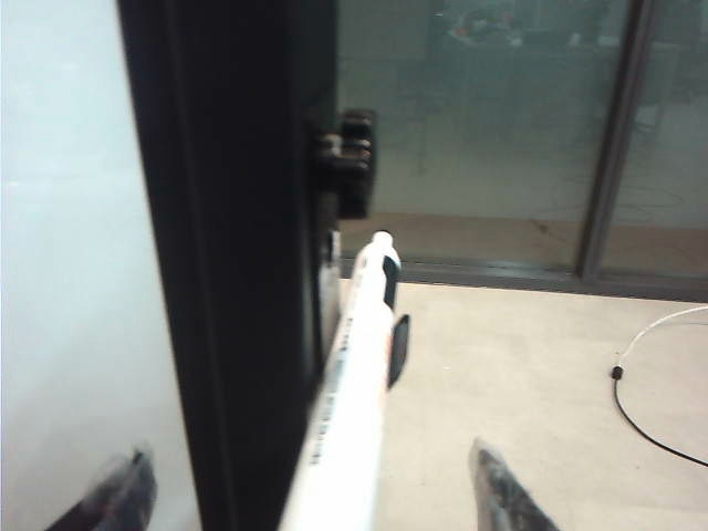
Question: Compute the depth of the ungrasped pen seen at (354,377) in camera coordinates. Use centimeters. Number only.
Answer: 11.1

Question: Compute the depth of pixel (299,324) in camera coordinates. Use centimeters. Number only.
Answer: 10.2

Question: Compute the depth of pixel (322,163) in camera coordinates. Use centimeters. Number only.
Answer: 9.4

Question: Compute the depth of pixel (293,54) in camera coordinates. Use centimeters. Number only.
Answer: 8.0

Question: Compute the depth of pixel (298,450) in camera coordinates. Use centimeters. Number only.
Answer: 11.5

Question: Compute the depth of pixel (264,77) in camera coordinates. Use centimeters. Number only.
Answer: 8.0

